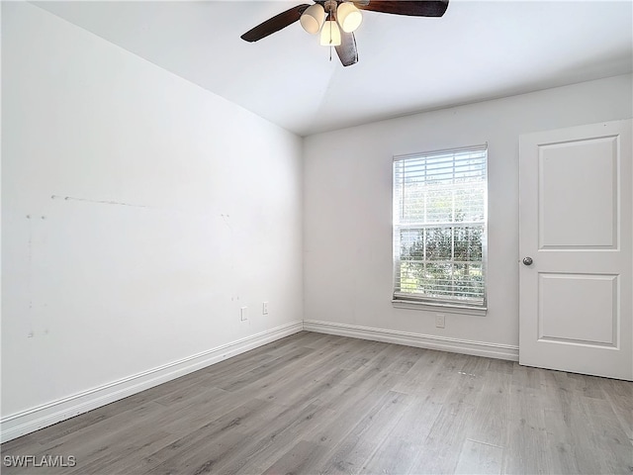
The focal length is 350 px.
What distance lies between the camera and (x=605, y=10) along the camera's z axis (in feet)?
7.55

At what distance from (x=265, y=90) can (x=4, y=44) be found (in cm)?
190

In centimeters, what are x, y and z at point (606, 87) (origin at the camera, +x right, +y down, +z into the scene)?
(245, -126, 298)

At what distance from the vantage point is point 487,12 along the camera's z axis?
7.85ft

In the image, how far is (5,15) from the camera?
1.98 meters

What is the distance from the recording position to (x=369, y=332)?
4031 millimetres

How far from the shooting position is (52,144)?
7.12 ft

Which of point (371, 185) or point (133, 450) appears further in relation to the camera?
point (371, 185)

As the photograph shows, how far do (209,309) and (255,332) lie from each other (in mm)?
706

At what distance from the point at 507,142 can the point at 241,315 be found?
3.06 meters

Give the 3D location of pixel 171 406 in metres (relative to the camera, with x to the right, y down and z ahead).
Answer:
(-0.97, 1.13, 2.38)

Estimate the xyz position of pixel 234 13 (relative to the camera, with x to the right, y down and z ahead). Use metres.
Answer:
(-0.56, -1.54, 2.44)

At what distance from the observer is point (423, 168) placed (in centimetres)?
374

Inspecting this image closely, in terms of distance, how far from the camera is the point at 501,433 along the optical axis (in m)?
2.01

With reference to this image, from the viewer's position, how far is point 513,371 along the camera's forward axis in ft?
9.85

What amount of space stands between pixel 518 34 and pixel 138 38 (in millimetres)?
2698

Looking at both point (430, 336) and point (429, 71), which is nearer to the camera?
point (429, 71)

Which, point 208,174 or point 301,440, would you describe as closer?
point 301,440

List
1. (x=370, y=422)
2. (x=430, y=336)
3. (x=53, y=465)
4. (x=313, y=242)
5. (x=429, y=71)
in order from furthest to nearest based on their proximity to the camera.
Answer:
(x=313, y=242) > (x=430, y=336) > (x=429, y=71) > (x=370, y=422) > (x=53, y=465)

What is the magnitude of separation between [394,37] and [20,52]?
2434mm

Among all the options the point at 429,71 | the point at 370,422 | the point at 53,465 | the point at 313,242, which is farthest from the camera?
the point at 313,242

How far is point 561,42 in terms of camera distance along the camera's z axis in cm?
258

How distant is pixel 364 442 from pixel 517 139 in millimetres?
2940
